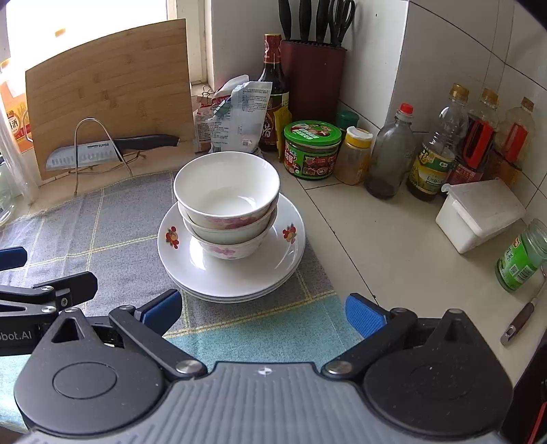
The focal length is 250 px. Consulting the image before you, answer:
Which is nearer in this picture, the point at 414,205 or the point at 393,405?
the point at 393,405

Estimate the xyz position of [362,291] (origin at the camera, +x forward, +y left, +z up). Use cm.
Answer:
(29.5, -12.0, -7.3)

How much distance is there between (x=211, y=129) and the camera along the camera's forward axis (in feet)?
1.487

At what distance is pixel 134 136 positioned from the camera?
0.405m

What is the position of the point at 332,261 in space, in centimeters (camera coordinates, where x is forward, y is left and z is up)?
(32.7, -8.8, -3.8)

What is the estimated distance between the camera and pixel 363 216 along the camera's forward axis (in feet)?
1.269

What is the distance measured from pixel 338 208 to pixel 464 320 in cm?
34.3

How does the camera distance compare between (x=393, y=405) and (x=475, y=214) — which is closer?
(x=393, y=405)

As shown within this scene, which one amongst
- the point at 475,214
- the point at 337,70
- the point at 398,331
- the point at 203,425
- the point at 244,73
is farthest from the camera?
the point at 244,73

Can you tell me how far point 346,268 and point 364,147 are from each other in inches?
8.36

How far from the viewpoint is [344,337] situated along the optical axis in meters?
0.252

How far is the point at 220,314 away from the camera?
10.64 inches

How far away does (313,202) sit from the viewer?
1.336 feet

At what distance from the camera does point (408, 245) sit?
0.348 m

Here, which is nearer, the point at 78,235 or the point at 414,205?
the point at 78,235

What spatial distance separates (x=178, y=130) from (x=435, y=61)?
1.595 ft

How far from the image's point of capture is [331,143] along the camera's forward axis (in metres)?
0.394

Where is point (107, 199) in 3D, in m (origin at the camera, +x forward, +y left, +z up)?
(0.402, 0.288, 0.061)

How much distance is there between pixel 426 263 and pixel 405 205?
0.423ft

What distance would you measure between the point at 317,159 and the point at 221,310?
28.5 cm

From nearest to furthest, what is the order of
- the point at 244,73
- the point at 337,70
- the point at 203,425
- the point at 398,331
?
the point at 203,425 → the point at 398,331 → the point at 337,70 → the point at 244,73

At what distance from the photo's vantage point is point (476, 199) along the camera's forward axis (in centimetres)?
31.8

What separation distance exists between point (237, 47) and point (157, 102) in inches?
8.01
